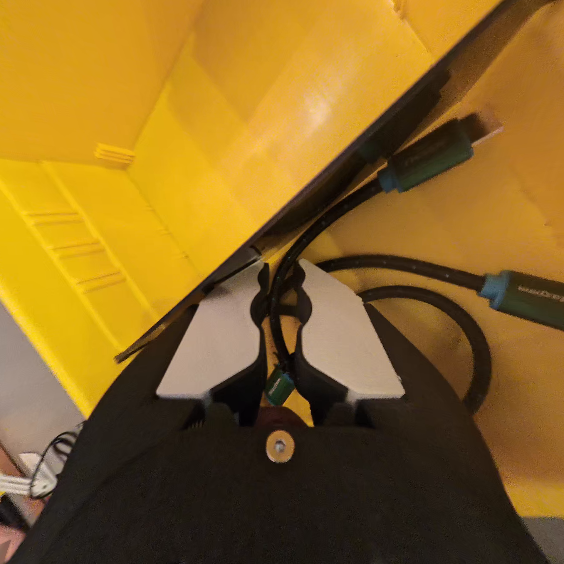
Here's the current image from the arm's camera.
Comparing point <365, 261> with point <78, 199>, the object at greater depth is point <78, 199>.
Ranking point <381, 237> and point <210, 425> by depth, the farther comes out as point <381, 237>.
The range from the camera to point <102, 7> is 11.0cm.
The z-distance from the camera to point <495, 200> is 10.5cm.
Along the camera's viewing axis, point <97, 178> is 17.1cm out.
